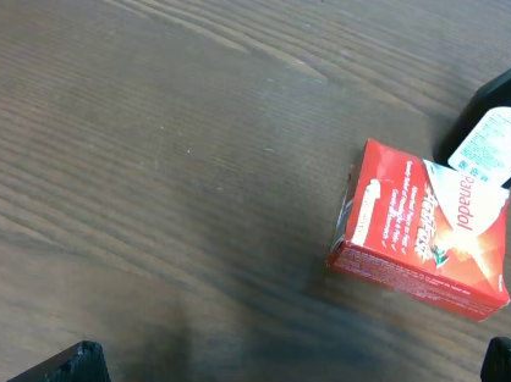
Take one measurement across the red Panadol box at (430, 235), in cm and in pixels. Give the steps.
True span ≈ 7.1 cm
Opposite edges: (409, 293), (454, 171)
Span in pixels = √((454 - 409)² + (293 - 171)²) = 130 px
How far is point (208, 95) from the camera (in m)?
0.260
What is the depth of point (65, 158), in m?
0.218
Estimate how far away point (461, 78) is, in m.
0.319
